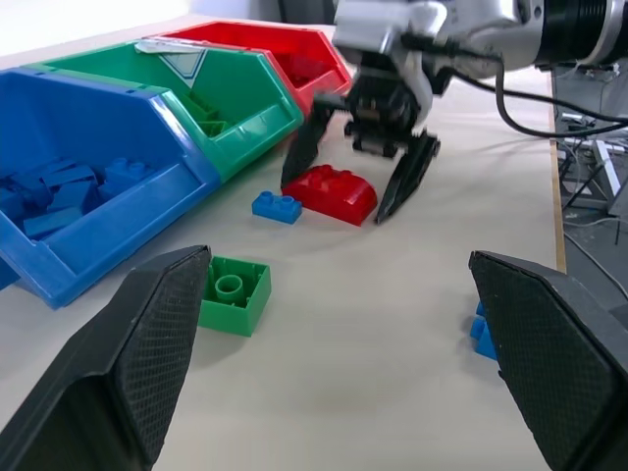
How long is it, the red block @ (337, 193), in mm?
57
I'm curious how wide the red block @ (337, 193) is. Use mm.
31
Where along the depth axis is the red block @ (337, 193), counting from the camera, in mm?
256
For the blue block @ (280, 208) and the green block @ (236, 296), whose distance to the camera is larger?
blue block
